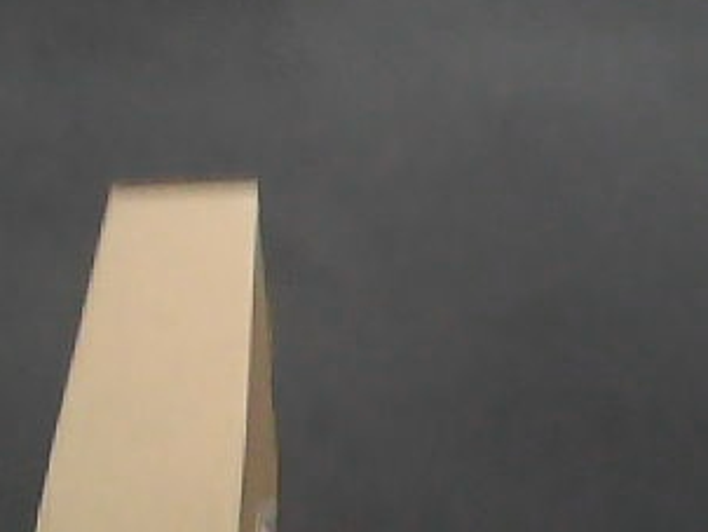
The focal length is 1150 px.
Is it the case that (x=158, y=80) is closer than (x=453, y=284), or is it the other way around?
(x=453, y=284)

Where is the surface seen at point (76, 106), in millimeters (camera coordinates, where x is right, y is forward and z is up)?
(-177, 737, 102)

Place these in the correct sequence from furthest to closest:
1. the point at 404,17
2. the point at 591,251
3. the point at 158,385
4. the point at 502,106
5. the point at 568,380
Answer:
1. the point at 404,17
2. the point at 502,106
3. the point at 591,251
4. the point at 568,380
5. the point at 158,385

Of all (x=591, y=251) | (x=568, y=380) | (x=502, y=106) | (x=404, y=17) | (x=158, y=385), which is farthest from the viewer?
(x=404, y=17)

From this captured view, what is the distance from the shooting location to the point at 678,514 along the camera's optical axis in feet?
1.704

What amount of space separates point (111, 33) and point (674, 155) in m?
0.396

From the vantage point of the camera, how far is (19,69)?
770mm

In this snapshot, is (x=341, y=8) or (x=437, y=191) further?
(x=341, y=8)

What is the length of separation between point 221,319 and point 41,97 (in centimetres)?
42.0

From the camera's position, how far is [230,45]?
81.3cm

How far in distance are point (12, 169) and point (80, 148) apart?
0.042 m

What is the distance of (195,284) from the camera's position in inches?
15.40

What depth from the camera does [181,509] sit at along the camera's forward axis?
12.59 inches

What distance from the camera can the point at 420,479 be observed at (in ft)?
1.722

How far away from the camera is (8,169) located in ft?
2.244

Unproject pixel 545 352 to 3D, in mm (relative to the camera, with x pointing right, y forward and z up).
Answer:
(96, 591, -43)

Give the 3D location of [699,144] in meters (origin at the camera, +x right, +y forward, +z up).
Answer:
(0.224, 0.747, 0.079)

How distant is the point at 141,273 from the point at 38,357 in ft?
0.647

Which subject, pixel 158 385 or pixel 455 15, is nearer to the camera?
pixel 158 385

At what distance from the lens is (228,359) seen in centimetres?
36.4

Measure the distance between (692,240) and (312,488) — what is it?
283 mm

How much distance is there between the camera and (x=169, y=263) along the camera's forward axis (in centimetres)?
39.8

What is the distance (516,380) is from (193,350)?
24.8 cm
